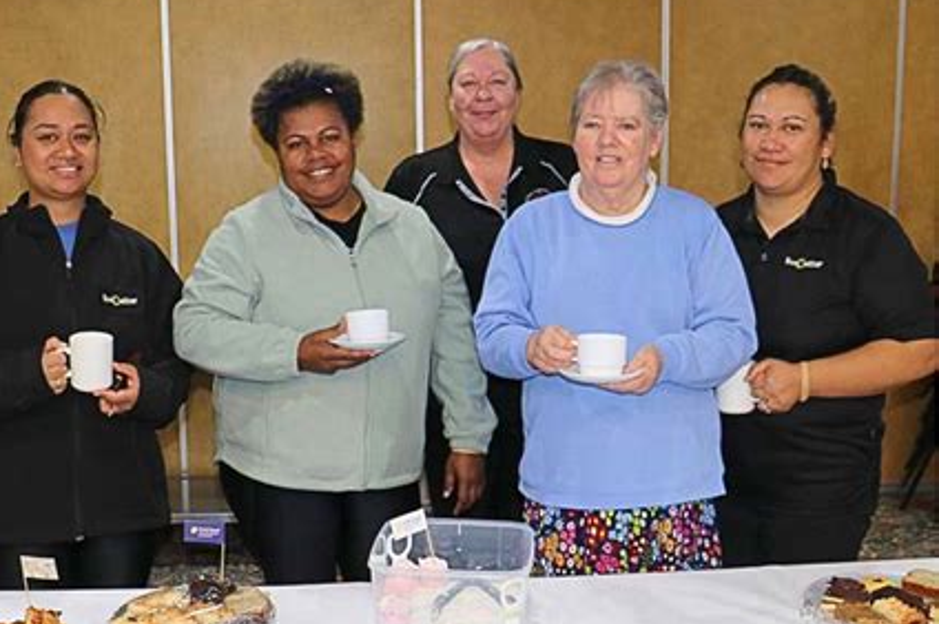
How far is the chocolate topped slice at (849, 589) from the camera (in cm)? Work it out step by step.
Opposite edges: (826, 586), (869, 595)
Physical size ≈ 6.6 cm
Apparent size = √((869 − 826)² + (595 − 586)²) = 44 px
Focal length ≈ 1220 px
Distance = focal length × physical size ÷ apparent size = 1220 × 6.6 ÷ 44 = 183.0 cm
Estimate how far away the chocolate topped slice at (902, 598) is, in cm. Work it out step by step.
Opposite edges: (872, 592), (929, 607)
Physical size ≈ 8.8 cm
Apparent size = √((929 − 872)² + (607 − 592)²) = 59 px
Distance = focal length × physical size ÷ apparent size = 1220 × 8.8 ÷ 59 = 182.0 cm
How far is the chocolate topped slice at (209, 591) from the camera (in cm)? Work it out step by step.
Opposite edges: (187, 584), (233, 593)
Physical size ≈ 7.1 cm
Apparent size = √((233 − 187)² + (593 − 584)²) = 47 px
Distance = focal length × physical size ÷ apparent size = 1220 × 7.1 ÷ 47 = 184.3 cm
